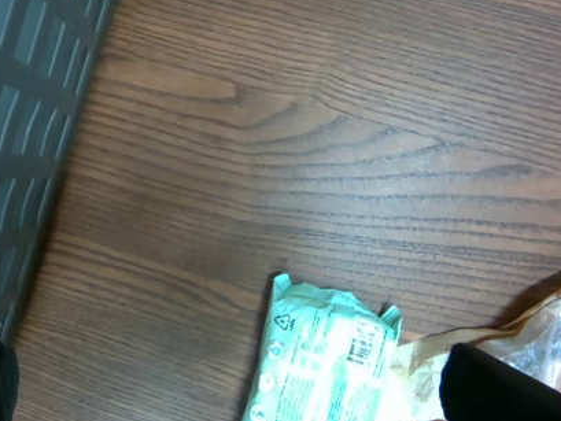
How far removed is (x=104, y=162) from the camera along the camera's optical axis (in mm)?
275

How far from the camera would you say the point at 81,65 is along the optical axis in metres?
0.25

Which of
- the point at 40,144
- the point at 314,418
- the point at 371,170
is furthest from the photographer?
the point at 371,170

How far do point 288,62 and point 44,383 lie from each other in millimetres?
262

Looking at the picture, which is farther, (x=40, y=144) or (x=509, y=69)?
(x=509, y=69)

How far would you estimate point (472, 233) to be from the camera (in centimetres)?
29.1

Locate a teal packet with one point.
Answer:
(323, 362)

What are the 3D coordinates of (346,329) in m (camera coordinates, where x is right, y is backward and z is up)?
(0.037, -0.265, -0.069)

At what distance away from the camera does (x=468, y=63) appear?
288 millimetres

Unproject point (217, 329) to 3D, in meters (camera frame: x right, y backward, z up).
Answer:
(-0.041, -0.283, -0.076)

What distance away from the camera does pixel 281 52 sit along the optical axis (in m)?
0.28

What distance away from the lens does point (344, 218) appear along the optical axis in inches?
11.25

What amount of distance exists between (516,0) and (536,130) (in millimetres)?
80

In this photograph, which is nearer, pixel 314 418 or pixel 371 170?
pixel 314 418

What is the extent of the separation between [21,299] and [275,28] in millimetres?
237

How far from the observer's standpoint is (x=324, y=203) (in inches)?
11.21

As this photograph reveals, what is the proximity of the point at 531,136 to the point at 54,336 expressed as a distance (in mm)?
327

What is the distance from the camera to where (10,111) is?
0.18 metres
